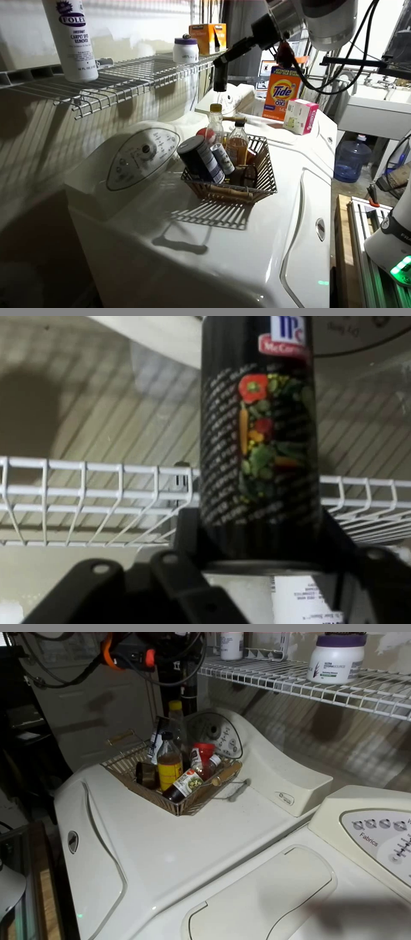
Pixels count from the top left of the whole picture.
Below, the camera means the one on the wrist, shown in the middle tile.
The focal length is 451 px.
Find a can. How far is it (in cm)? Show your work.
Location: (261, 432)
Edges: (200, 435), (316, 425)
Span in pixels = √((316 - 200)² + (435 - 425)²) = 116 px
Real span ≈ 3.8 cm
Depth = focal length · real span / span in pixels = 451 · 3.8 / 116 = 14.8 cm
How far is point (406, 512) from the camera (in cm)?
40.8
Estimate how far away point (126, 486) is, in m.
0.66
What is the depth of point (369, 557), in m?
0.13
